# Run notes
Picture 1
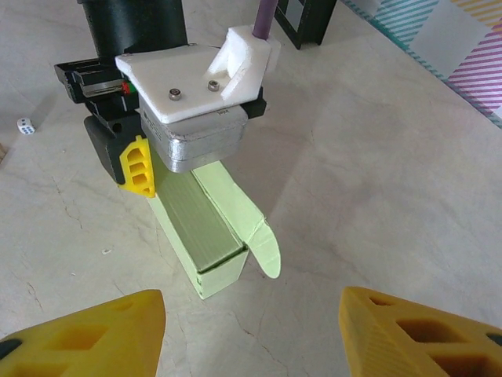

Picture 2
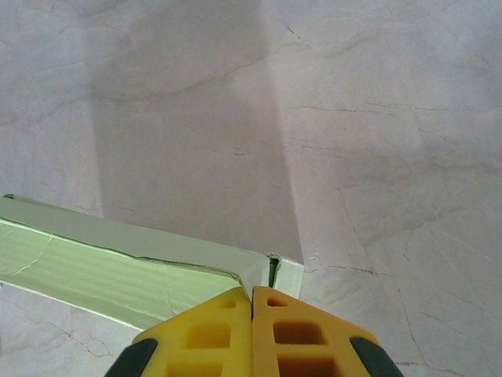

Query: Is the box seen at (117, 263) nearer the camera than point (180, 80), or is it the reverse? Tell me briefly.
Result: Going with the box seen at (117, 263).
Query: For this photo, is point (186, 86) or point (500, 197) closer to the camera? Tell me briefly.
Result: That would be point (500, 197).
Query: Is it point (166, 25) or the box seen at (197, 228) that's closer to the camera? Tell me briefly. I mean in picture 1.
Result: Point (166, 25) is nearer.
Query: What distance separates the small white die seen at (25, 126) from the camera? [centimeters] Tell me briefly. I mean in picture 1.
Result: It's 35.1 cm away.
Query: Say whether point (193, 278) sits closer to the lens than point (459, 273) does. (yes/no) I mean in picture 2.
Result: yes
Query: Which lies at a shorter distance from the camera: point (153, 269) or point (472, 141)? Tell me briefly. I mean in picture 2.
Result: Going with point (153, 269).
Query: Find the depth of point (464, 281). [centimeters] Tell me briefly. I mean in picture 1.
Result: Roughly 33.5 cm from the viewpoint.
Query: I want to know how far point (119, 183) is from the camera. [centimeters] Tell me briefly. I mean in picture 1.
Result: The camera is 20.6 cm from point (119, 183).
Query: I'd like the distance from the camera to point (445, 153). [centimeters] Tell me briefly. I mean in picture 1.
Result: Maybe 41.8 cm.
